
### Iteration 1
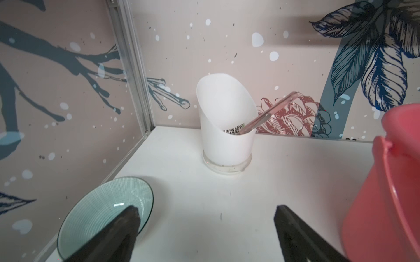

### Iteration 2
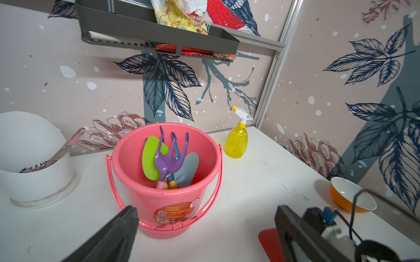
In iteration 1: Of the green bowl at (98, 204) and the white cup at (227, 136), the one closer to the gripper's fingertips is the white cup.
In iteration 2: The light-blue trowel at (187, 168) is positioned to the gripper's left.
